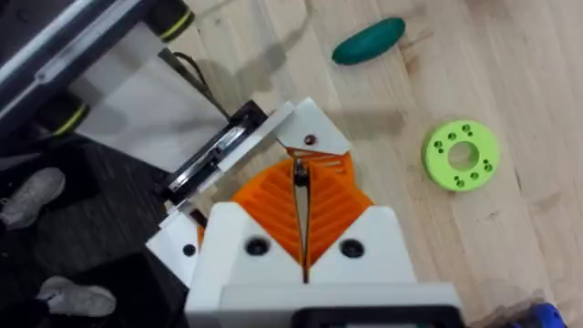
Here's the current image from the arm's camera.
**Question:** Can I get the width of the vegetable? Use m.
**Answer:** 0.036 m

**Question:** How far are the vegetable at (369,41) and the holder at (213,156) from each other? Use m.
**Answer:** 0.244 m

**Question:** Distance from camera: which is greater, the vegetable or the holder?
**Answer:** the vegetable

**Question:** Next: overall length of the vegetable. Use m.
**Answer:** 0.091 m

